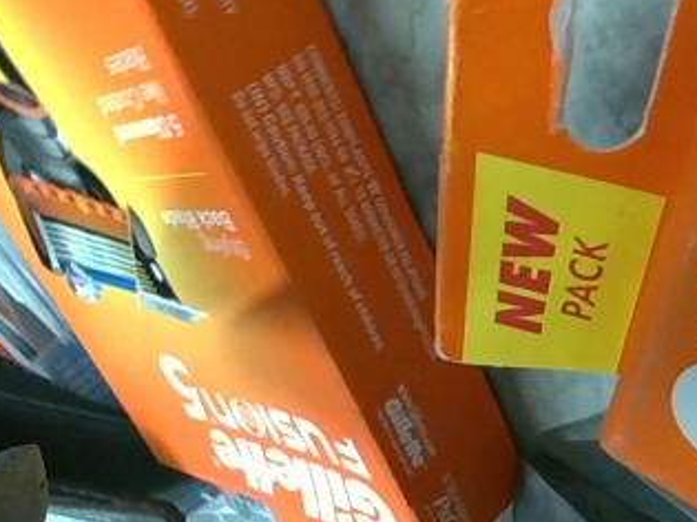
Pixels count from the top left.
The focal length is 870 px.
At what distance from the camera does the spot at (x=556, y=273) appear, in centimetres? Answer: 8.7 cm
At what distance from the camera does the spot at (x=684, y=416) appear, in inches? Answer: 3.1 in
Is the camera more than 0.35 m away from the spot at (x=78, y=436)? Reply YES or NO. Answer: NO
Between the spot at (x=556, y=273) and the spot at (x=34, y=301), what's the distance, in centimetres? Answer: 25.0 cm
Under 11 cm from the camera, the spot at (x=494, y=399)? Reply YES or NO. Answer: NO
